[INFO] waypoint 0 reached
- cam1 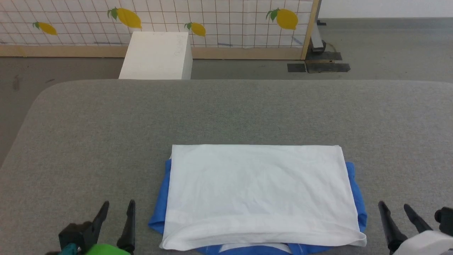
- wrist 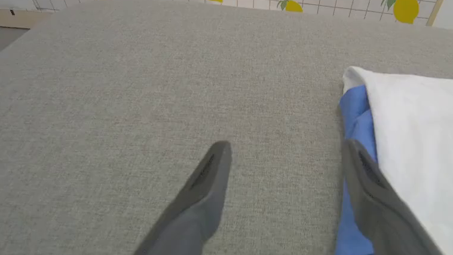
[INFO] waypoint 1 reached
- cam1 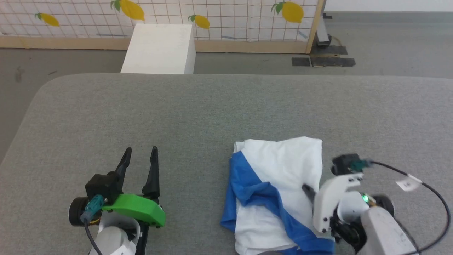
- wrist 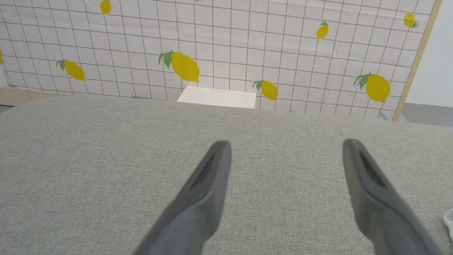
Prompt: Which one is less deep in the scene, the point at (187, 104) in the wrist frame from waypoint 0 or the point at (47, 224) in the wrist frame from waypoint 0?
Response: point at (47, 224) in the wrist frame from waypoint 0

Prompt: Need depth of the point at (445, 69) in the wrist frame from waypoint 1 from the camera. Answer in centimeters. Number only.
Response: 96.5

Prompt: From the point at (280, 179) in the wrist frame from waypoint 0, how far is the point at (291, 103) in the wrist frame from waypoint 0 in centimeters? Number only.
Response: 8.0

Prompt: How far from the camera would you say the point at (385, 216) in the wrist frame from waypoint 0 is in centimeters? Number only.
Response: 8.1

